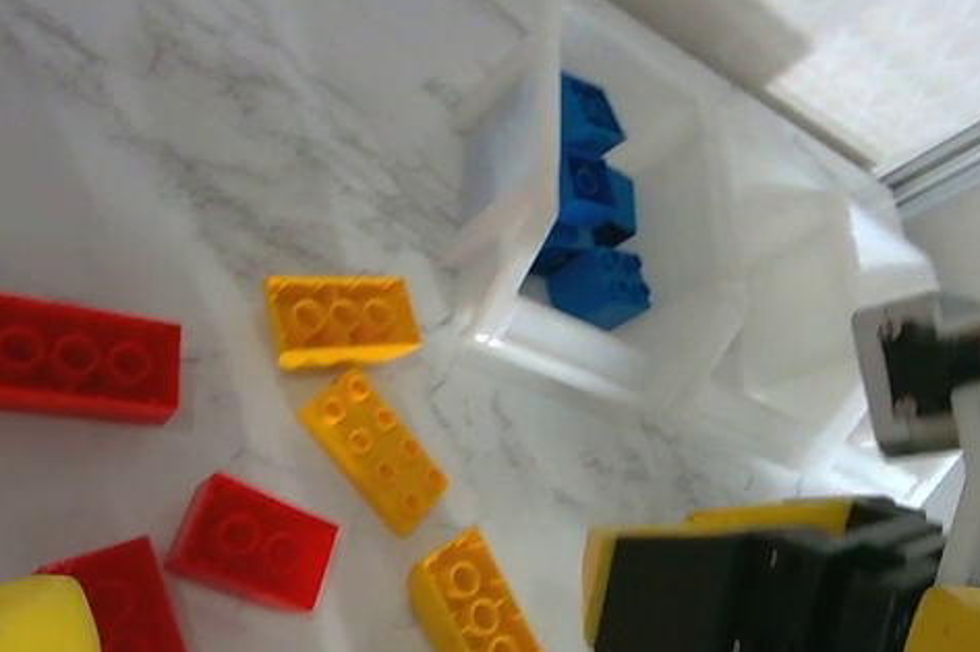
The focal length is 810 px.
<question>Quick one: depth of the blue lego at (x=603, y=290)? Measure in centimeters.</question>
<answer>Roughly 40.1 cm.</answer>
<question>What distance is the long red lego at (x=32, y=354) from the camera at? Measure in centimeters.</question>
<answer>Depth: 24.8 cm.</answer>
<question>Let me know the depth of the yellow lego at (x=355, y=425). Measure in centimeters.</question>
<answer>Approximately 32.0 cm.</answer>
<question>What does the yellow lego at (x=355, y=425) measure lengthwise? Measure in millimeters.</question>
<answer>My estimate is 64 mm.</answer>
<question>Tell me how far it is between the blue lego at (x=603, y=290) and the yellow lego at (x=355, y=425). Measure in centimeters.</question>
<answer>I'd say 14.8 cm.</answer>
